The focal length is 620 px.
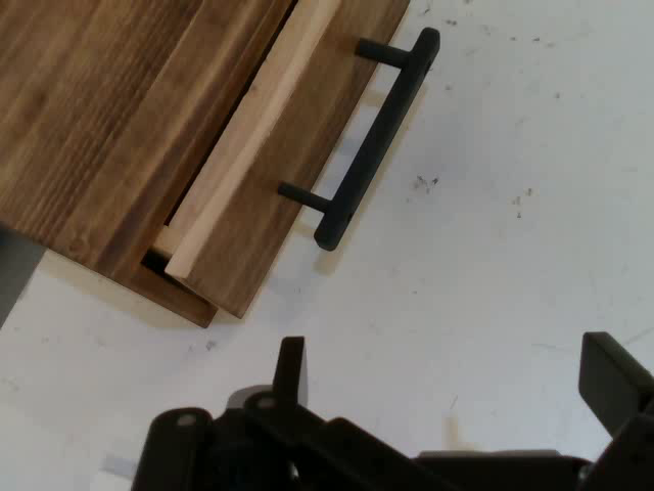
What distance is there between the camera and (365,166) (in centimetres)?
42.6

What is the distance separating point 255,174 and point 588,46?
11.59 inches

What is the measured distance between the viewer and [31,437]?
1.590 feet

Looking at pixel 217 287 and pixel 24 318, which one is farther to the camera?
pixel 24 318

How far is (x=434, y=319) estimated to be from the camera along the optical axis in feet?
1.47

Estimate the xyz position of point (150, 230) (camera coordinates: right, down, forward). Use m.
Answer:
(-0.108, -0.009, 0.379)

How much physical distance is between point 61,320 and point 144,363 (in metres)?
0.09

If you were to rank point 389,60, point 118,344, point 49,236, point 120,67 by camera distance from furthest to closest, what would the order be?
point 118,344, point 389,60, point 120,67, point 49,236

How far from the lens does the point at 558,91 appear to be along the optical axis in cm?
49.0

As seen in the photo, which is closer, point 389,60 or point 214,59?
point 214,59

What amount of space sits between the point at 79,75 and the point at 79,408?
9.89 inches

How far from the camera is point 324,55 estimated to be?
0.42 meters

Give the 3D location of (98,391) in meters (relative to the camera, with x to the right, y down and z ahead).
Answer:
(-0.179, 0.114, 0.486)

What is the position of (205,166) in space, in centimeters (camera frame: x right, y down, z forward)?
(-7.8, -5.1, 39.8)

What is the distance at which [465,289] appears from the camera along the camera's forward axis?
0.45 metres

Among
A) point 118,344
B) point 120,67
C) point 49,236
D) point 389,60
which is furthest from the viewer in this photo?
point 118,344

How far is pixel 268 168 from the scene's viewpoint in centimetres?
41.2

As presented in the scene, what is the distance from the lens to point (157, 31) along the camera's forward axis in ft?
1.37

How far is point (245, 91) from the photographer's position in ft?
1.34

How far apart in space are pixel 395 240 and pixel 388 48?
0.14 meters

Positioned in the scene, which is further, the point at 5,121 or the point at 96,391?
the point at 96,391

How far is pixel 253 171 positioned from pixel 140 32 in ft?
0.42

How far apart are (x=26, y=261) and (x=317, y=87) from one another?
30.6 centimetres
